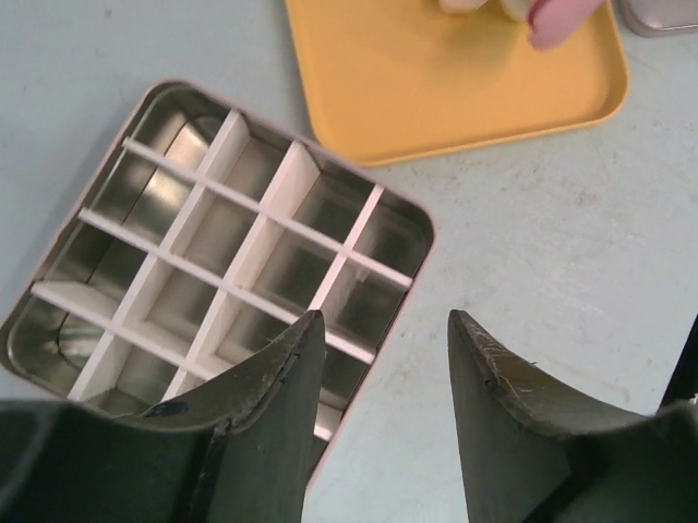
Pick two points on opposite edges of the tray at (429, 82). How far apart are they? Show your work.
Real span ~ 22.4 cm
Edges: (303, 82), (627, 82)
Span in pixels = 627 - 303 = 324 px
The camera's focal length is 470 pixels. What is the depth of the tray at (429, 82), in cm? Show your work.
Depth = focal length * real span / span in pixels = 470 * 22.4 / 324 = 32.5 cm
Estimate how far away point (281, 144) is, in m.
0.292
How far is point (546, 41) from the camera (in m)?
0.279
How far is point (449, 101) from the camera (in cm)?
32.4
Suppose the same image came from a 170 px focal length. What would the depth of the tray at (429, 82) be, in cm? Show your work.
Depth = focal length * real span / span in pixels = 170 * 22.4 / 324 = 11.8 cm
